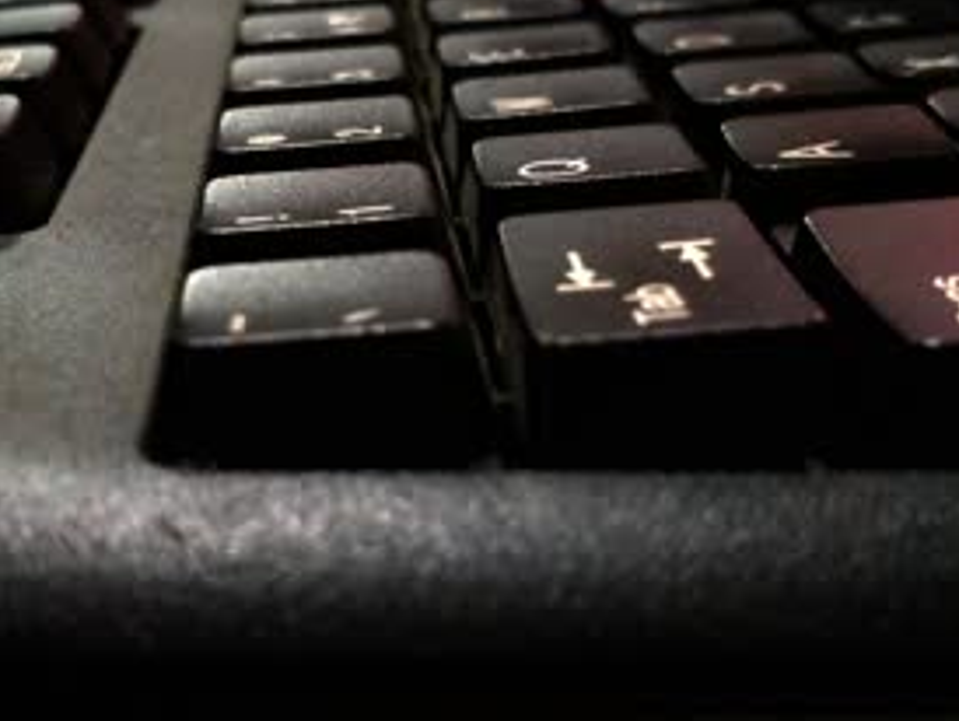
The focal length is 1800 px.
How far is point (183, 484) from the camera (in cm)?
8.1
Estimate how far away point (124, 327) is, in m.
0.093
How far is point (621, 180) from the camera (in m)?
0.098
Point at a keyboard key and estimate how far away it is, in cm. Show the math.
Location: (656, 337)
Endpoints: (509, 292), (824, 390)
Span in pixels = sqrt((824 - 509)^2 + (390 - 292)^2) = 330 px
Actual span: about 1.5 cm
Depth = focal length * actual span / span in pixels = 1800 * 1.5 / 330 = 8.2 cm
